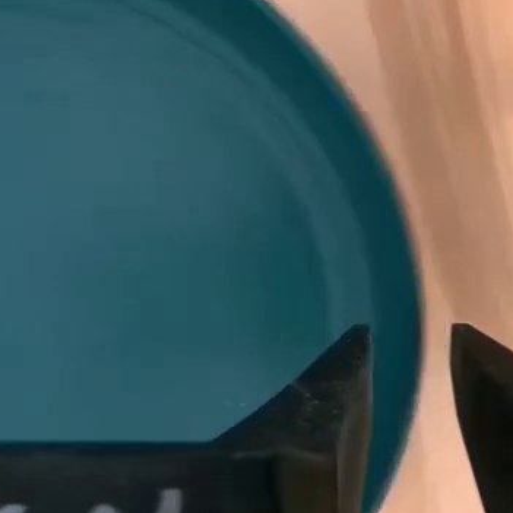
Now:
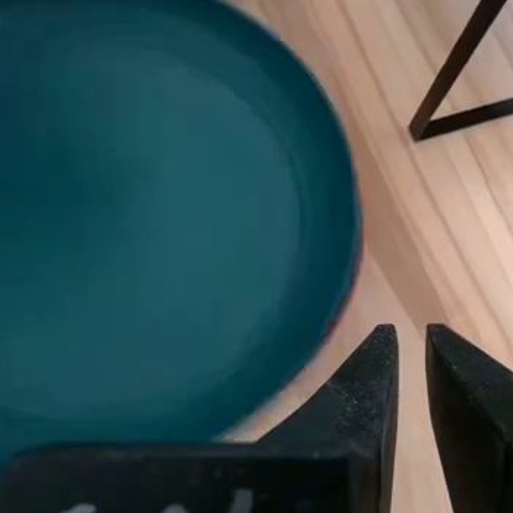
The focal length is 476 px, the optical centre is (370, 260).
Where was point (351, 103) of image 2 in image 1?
[467, 16]
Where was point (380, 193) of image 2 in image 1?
[488, 210]
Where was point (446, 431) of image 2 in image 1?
on the gripper
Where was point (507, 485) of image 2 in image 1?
on the gripper
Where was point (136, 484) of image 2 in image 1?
on the gripper
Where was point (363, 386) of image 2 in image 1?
on the gripper
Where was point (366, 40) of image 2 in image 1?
out of view
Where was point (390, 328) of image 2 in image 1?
on the gripper
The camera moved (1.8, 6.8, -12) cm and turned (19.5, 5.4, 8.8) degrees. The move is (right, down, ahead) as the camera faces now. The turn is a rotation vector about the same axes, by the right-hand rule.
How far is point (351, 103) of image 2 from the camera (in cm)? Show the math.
In image 1: (467, 16)
Lens distortion: small
Without the rotation = (467, 16) rotated by (-19.5, -5.4, -8.8) degrees = (391, 190)
Disparity in y = 190 − 103 = 87 px
Pixels from centre = 190 − 260 = -70 px
Depth = (focal length × move down − pixels from centre × move ahead) ÷ disparity = (476 × 6.8 − (-70) × (-12)) ÷ 87 = (3236.8 − 840) ÷ 87 = 2396.8 ÷ 87 = 27.5 cm
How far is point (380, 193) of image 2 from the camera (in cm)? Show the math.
In image 1: (488, 210)
Lens distortion: small
Without the rotation = (488, 210) rotated by (-19.5, -5.4, -8.8) degrees = (446, 359)
Disparity in y = 359 − 193 = 166 px
Pixels from centre = 359 − 260 = 99 px
Depth = (focal length × move down − pixels from centre × move ahead) ÷ disparity = (476 × 6.8 − 99 × (-12)) ÷ 166 = (3236.8 − (-1188)) ÷ 166 = 4424.8 ÷ 166 = 26.7 cm
